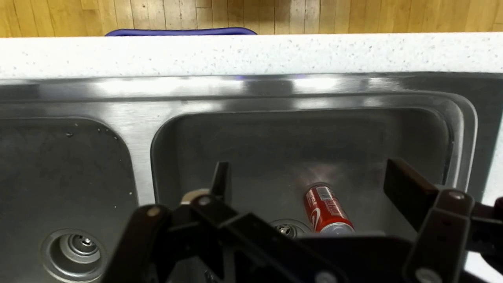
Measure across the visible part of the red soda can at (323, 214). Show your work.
Real size ≈ 5.2 cm
Edge pixels: (310, 222), (340, 205)
Apparent size = √((340 − 310)² + (222 − 205)²) = 34 px
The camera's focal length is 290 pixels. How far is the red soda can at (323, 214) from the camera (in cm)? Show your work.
Distance = focal length × real size ÷ apparent size = 290 × 5.2 ÷ 34 = 44.4 cm
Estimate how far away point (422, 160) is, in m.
0.40
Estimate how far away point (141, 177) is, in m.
0.33
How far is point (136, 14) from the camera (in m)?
1.05
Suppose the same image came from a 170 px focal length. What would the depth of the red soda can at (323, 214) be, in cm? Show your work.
Distance = focal length × real size ÷ apparent size = 170 × 5.2 ÷ 34 = 26.0 cm
